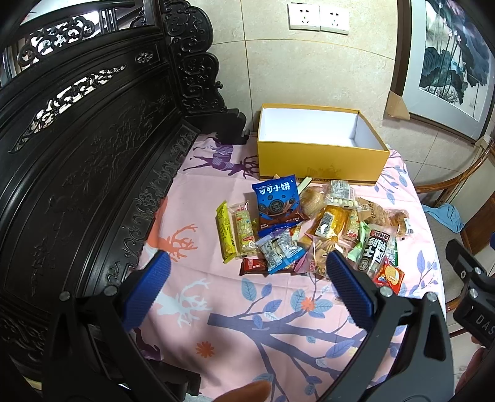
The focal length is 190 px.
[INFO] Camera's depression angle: 51 deg
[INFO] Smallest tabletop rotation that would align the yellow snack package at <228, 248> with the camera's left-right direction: 77 deg
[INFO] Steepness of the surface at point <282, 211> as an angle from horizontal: 16 deg
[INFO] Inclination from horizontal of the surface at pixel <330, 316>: 0 deg
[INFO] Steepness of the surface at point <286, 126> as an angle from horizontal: 90 deg
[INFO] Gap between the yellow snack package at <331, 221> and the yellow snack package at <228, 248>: 148mm
